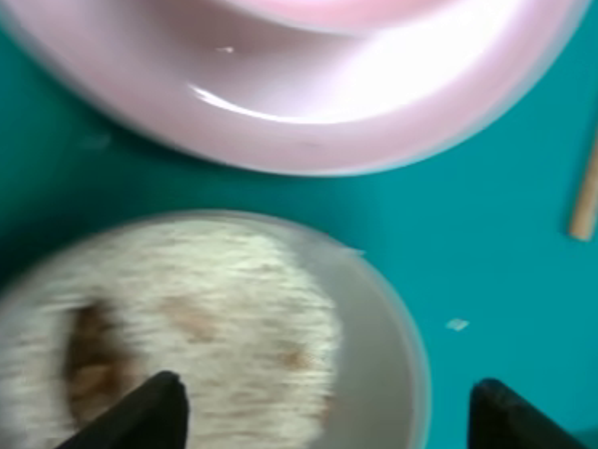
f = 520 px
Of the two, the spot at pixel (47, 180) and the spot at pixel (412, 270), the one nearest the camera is the spot at pixel (47, 180).
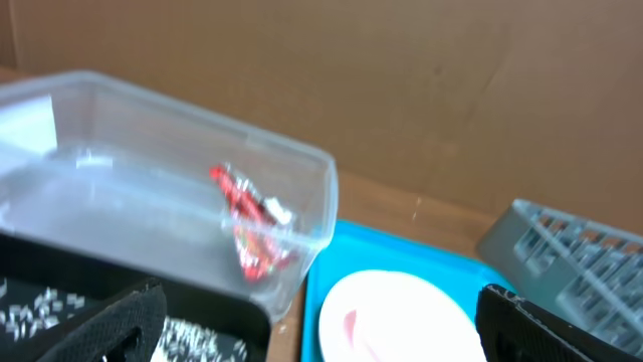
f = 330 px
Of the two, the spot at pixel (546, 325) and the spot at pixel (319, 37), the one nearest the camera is the spot at pixel (546, 325).
